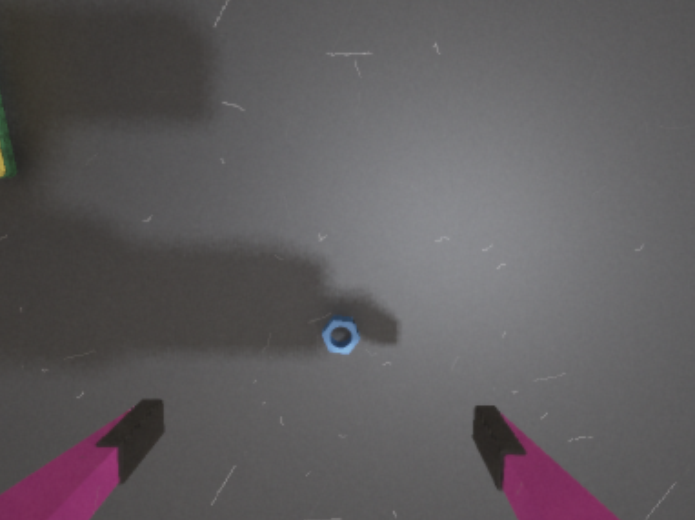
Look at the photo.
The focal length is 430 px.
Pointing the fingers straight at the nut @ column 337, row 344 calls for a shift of 4 mm to the right and 1 mm up.
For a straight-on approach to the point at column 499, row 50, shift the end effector 77 mm to the right and 138 mm up.
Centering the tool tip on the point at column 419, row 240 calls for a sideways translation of 43 mm to the right.
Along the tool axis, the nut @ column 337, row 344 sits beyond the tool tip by 69 mm.
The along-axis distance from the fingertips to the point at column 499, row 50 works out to 71 mm.
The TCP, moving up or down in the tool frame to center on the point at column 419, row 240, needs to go 51 mm up.
